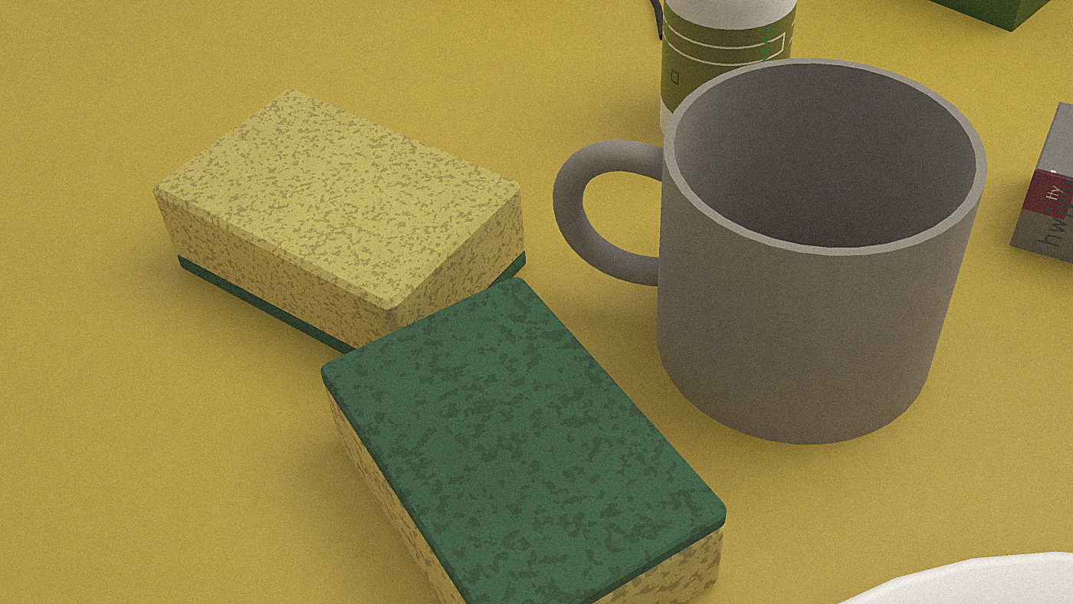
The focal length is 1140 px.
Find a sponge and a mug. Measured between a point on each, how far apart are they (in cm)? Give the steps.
Sponge: at (340, 221), depth ~ 38.0 cm
Mug: at (803, 183), depth ~ 39.2 cm
Gap in the image plane ~ 15.7 cm
Depth gap = 39.2 - 38.0 = 1.2 cm
Total distance = sqrt(gap in the image plane**2 + depth gap**2) = sqrt(15.7**2 + 1.2**2) = 15.7 cm
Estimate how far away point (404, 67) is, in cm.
51.0
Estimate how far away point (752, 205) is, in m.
0.398
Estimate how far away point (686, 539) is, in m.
0.293
